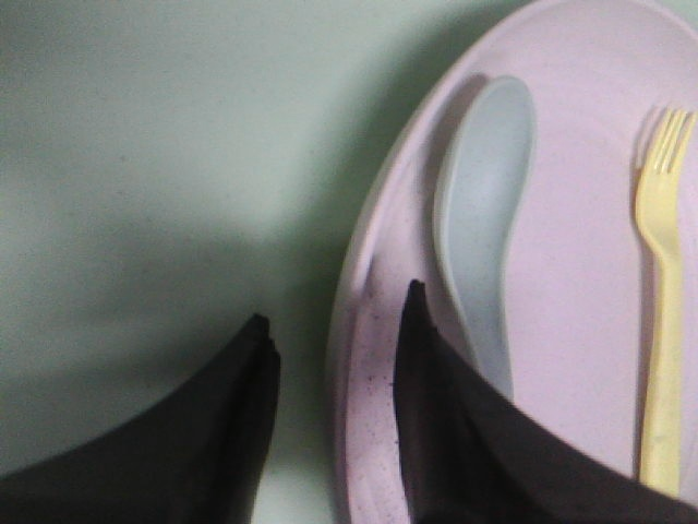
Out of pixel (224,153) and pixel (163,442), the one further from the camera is pixel (224,153).
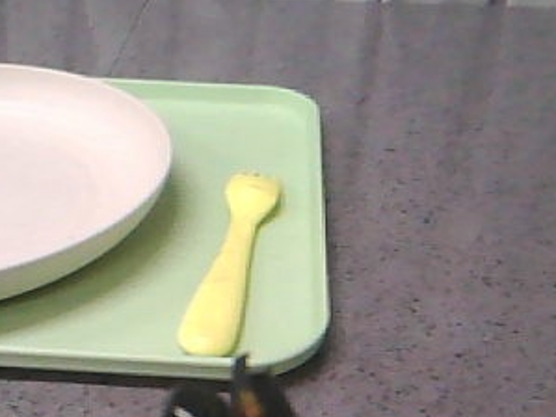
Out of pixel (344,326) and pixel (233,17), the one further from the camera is pixel (233,17).
